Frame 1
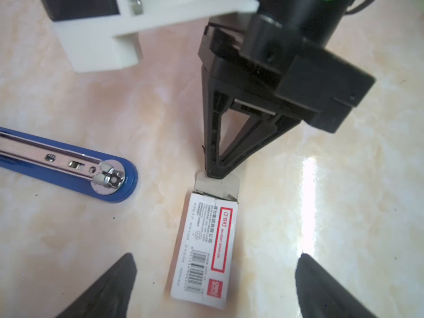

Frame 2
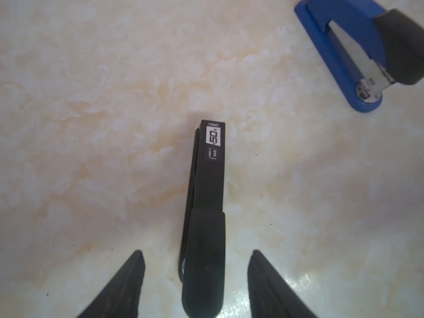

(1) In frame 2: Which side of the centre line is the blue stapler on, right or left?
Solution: Right.
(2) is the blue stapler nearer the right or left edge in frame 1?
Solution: Left.
